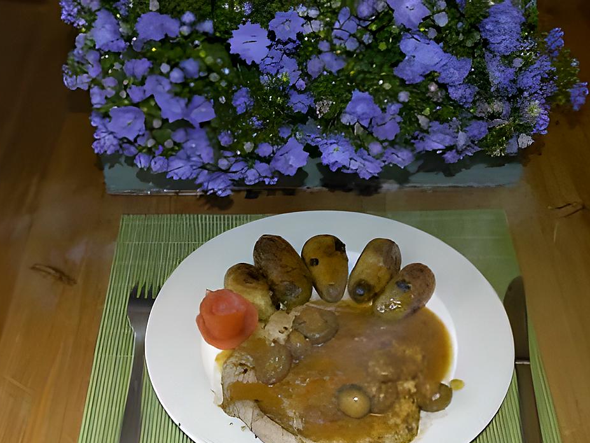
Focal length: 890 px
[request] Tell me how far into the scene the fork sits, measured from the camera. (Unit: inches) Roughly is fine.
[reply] 26 inches or so.
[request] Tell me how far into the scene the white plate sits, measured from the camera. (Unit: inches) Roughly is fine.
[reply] 26 inches or so.
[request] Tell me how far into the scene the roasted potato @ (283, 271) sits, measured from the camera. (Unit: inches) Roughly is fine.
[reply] 26 inches or so.
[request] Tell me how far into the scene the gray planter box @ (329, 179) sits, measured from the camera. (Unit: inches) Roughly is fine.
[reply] 30 inches or so.
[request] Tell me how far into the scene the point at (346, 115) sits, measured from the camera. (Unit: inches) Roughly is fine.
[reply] 25 inches or so.
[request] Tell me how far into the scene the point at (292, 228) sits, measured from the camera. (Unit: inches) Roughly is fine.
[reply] 28 inches or so.
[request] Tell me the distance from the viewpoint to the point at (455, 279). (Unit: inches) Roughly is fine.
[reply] Somewhere near 27 inches.
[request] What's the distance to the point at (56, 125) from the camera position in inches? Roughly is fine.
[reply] About 32 inches.
